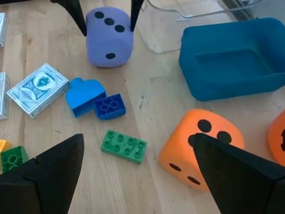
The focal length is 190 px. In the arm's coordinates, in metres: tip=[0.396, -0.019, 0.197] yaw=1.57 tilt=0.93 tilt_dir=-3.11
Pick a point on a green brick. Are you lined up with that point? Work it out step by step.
Green brick: at (124, 145)
Where the gripper would land if lowered straight down: (133, 194)
Gap right in the picture ≈ -0.011 m
Gap up in the picture ≈ 0.064 m
Picture right, in the arm's axes = (cos(yaw), sin(yaw)) = (cos(1.57), sin(1.57)) = (0.001, 1.000)
Picture up, in the arm's axes = (-sin(yaw), cos(yaw)) = (-1.000, 0.001)
Move = gap right × picture right + gap up × picture up = -0.011 × (0.001, 1.000) + 0.064 × (-1.000, 0.001) = (-0.064, -0.011) m
Goal = tip + move = (0.396, -0.019) + (-0.064, -0.011) = (0.332, -0.030) m
Length of the move = √((-0.064)² + (-0.011)²) = 0.065 m
Lined up (within 0.02 m)? 0.065 ≥ 0.02, so no
